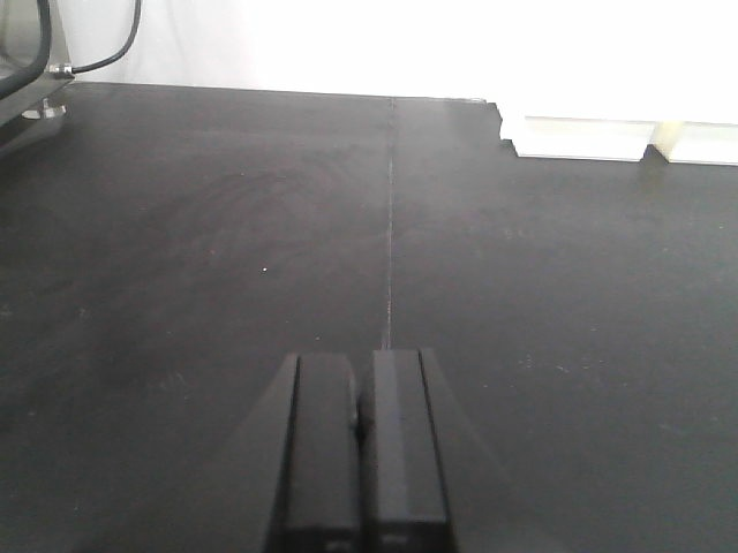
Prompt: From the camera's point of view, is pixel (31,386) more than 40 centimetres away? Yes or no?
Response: no

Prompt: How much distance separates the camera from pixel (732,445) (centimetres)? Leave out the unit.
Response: 29.2

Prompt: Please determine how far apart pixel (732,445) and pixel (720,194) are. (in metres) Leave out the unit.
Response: 0.330

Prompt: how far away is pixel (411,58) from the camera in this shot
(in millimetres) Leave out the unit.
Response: 764

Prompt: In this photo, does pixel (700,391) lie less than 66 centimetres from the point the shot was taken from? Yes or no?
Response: yes

